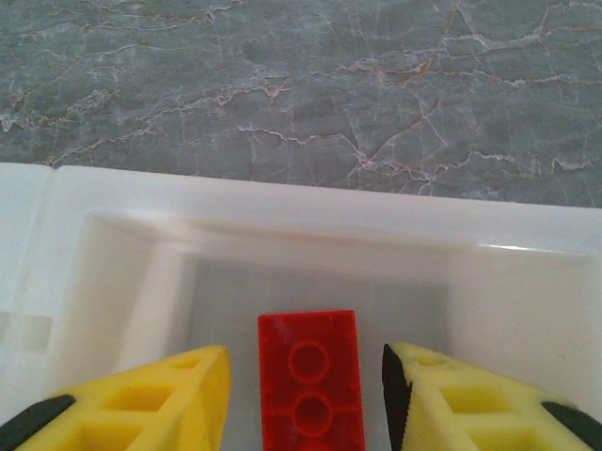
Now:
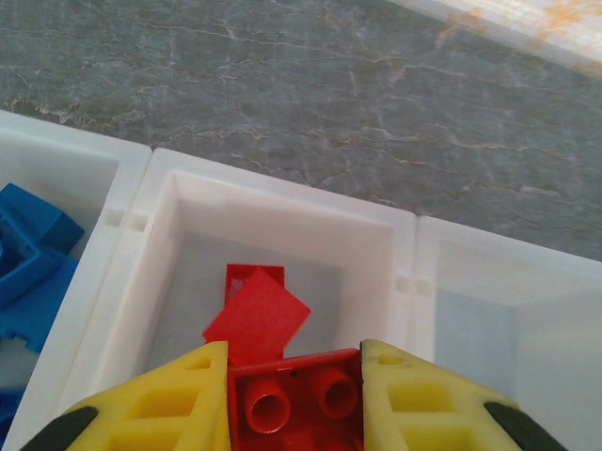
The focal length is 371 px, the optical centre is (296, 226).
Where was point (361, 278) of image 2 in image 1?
[480, 330]
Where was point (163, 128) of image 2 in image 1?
[137, 108]
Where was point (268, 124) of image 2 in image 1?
[287, 68]
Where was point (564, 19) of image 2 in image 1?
out of view
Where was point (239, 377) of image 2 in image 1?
on the gripper
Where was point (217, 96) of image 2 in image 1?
[207, 42]
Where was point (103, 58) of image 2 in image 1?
[45, 24]
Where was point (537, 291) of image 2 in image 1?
out of view
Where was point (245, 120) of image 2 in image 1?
[253, 70]
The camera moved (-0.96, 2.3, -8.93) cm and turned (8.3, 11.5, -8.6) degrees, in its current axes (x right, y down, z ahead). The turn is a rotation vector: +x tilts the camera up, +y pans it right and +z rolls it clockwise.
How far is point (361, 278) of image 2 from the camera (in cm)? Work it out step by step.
Same point in image 1: (480, 330)
Lens distortion: small
Corrected for the turn = (480, 330) rotated by (-8.3, -11.5, 8.6) degrees = (381, 402)
Disparity in y = 402 - 278 = 124 px
Pixels from centre = 402 - 226 = 176 px
Depth = (focal length * move down - pixels from centre * move ahead) / disparity = (371 * 2.3 - 176 * (-8.93)) / 124 = (853.3 - (-1571.68)) / 124 = 2424.98 / 124 = 19.6 cm
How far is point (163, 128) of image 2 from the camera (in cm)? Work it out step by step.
Same point in image 1: (137, 108)
Lens distortion: small
Corrected for the turn = (137, 108) rotated by (-8.3, -11.5, 8.6) degrees = (66, 126)
Disparity in x = 66 - 163 = -97 px
Pixels from centre = 66 - 296 = -230 px
Depth = (focal length * move right - pixels from centre * move ahead) / disparity = (371 * (-0.96) - (-230) * (-8.93)) / (-97) = (-356.16 - 2053.9) / (-97) = -2410.06 / (-97) = 24.8 cm
